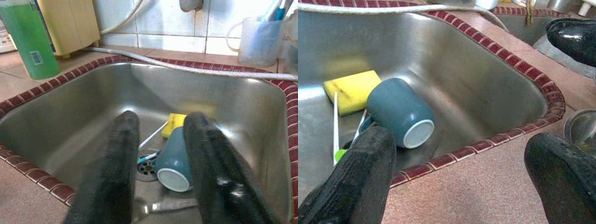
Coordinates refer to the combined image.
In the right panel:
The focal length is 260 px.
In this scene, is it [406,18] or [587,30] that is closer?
[587,30]

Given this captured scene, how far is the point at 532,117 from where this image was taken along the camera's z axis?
33.7 centimetres

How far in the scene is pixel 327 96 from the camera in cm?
42.5

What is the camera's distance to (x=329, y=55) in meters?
0.408

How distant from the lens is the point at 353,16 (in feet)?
1.293

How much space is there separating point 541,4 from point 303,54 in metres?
0.624

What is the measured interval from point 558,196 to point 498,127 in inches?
12.93

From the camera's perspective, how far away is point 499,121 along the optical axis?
0.400 meters

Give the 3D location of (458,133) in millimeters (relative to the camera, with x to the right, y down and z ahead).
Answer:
(21, 38, 440)

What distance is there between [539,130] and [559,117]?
1.83 inches

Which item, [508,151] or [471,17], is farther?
[471,17]

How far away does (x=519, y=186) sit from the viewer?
0.171 metres

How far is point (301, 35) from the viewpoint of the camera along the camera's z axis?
0.366 meters

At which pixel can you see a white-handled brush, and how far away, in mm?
(335, 125), 367 mm

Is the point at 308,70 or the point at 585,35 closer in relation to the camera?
the point at 585,35

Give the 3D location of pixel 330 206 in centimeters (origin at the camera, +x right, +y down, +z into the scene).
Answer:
(-2.8, 2.3, 5.9)

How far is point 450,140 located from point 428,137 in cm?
5.9

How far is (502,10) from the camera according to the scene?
0.608 meters
